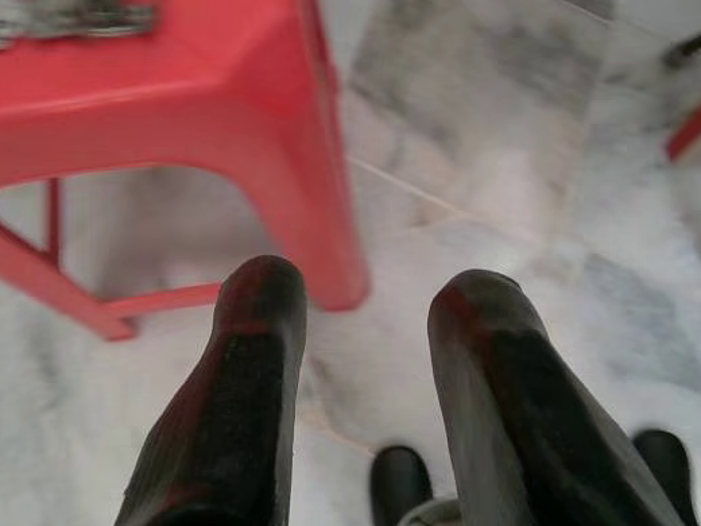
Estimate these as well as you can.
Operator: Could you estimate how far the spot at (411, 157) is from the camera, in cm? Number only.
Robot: 71.4
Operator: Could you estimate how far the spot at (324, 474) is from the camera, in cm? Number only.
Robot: 62.1
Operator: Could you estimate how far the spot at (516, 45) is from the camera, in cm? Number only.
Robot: 75.8
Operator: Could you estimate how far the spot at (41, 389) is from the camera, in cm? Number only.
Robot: 64.8
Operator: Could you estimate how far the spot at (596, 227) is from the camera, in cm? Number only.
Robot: 68.9
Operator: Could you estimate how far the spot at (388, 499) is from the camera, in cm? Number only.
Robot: 59.0
